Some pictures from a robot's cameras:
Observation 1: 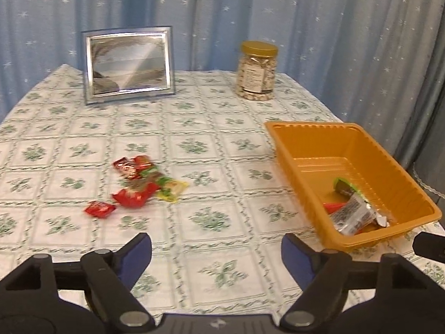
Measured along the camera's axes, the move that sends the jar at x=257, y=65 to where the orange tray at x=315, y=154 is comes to 9.0 cm to the right, 22.4 cm down and 13.8 cm back.
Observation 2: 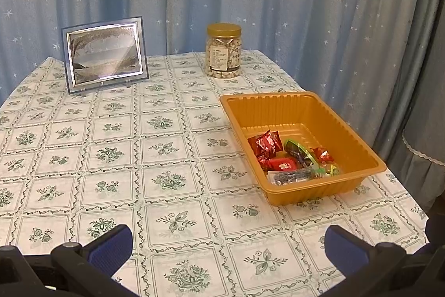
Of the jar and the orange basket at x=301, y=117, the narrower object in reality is the jar.
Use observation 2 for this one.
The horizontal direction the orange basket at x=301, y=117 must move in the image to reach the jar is left.
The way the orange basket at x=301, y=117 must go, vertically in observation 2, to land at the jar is up.
